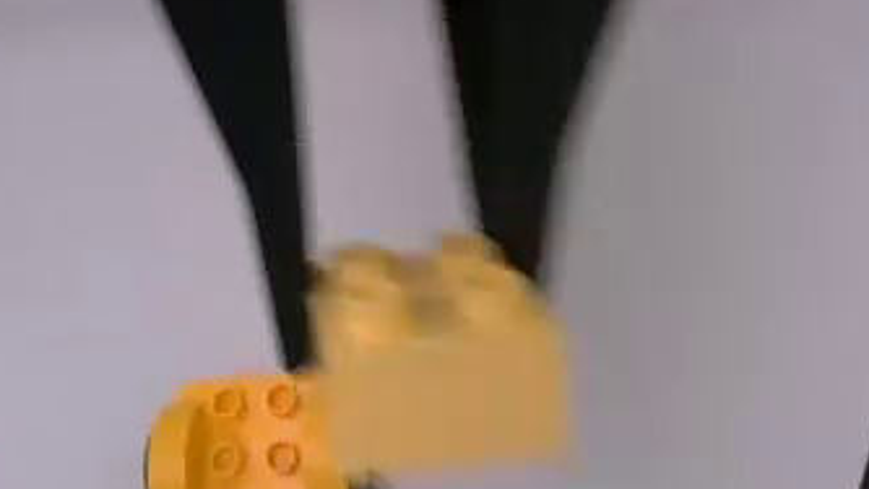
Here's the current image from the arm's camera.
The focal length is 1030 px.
### I'm curious how wide the yellow block at (443,349) is. Answer in millimetres.
about 33 millimetres

